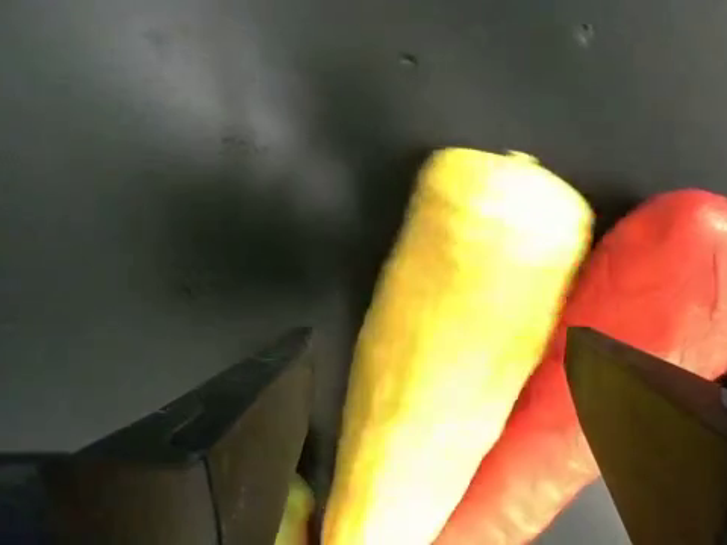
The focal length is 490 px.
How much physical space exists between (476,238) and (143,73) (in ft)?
0.284

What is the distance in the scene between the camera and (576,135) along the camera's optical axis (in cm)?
12.4

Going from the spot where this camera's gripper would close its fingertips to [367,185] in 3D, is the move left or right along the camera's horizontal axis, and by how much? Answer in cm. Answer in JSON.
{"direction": "left", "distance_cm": 1.9}

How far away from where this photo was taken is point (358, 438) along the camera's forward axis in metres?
0.118

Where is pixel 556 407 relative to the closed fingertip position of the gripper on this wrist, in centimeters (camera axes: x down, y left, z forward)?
(1.4, -2.6, 0.6)

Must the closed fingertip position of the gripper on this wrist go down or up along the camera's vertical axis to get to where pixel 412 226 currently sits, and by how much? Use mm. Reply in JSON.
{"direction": "up", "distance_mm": 28}

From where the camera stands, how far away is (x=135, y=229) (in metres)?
0.130

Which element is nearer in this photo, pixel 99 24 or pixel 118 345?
pixel 99 24

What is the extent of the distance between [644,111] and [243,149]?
0.103m

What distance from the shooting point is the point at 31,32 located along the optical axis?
4.61 inches

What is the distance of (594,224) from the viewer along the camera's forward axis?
0.129 metres

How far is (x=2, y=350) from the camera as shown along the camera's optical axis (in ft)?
0.452

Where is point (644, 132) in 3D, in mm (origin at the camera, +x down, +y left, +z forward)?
(-37, -74, 124)

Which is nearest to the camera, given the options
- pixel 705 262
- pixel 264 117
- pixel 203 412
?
pixel 203 412

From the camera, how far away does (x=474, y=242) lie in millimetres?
100

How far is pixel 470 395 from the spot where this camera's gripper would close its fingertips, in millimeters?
10

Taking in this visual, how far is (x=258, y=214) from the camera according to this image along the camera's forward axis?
5.07 inches

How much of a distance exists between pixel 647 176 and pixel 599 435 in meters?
0.075

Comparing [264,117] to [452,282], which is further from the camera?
[264,117]

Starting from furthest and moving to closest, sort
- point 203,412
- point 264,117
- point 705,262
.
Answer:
point 264,117, point 705,262, point 203,412

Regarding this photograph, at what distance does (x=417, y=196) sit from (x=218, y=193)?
0.051 m

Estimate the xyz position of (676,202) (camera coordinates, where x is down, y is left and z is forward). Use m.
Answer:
(-0.016, -0.071, 0.106)

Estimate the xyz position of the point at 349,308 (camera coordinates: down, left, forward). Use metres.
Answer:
(0.010, 0.004, 0.136)

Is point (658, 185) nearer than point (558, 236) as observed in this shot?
No

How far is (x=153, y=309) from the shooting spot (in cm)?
13.5

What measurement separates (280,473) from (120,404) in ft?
0.253

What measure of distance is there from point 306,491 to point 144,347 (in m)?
0.059
